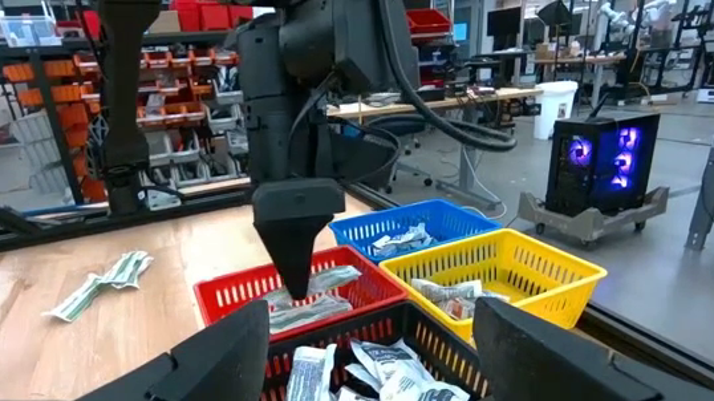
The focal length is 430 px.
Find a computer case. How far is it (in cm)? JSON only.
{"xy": [601, 153], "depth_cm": 216.3}
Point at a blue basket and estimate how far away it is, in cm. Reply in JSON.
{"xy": [451, 223], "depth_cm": 50.3}
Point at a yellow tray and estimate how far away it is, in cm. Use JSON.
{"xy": [546, 279], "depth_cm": 38.8}
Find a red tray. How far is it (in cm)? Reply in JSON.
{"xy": [372, 287], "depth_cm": 37.9}
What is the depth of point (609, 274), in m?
1.957
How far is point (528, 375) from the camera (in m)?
0.082
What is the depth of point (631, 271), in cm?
196.5
